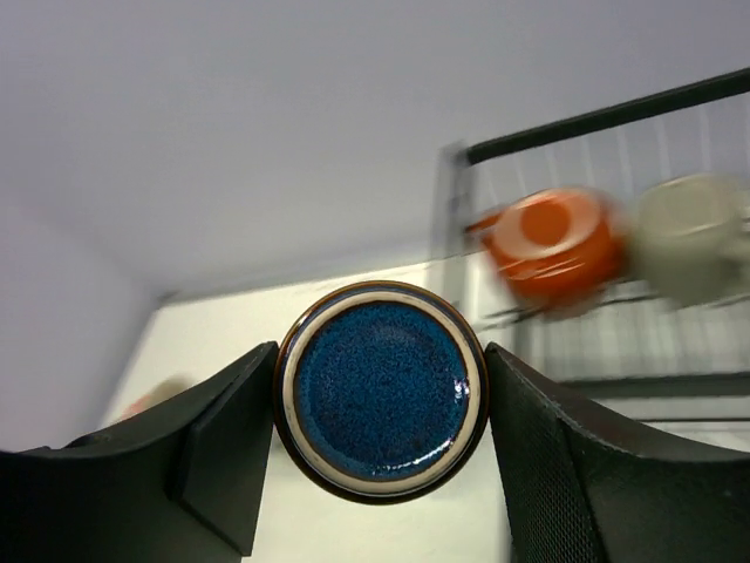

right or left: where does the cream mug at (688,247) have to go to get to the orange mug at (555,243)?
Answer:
left
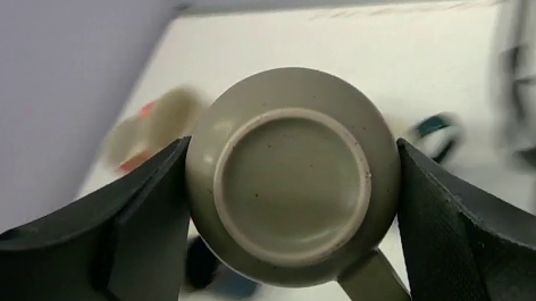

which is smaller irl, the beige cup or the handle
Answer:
handle
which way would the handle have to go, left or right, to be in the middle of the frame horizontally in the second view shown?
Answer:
left
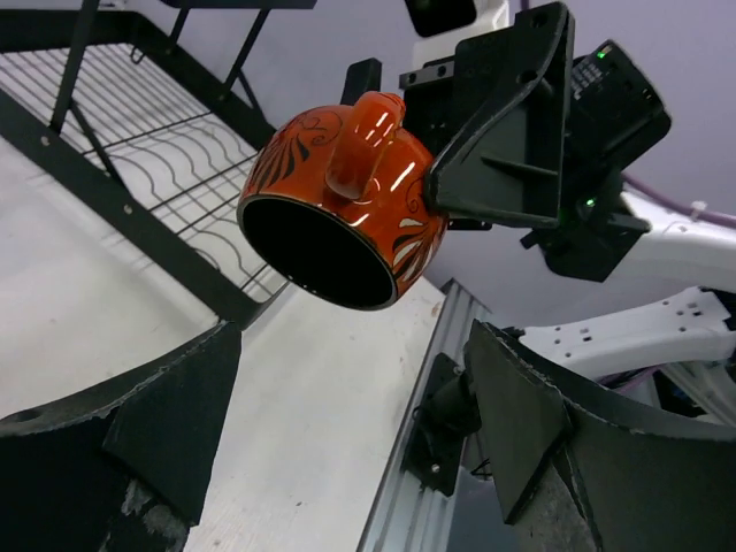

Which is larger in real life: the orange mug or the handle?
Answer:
orange mug
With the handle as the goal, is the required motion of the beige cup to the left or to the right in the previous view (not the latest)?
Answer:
right
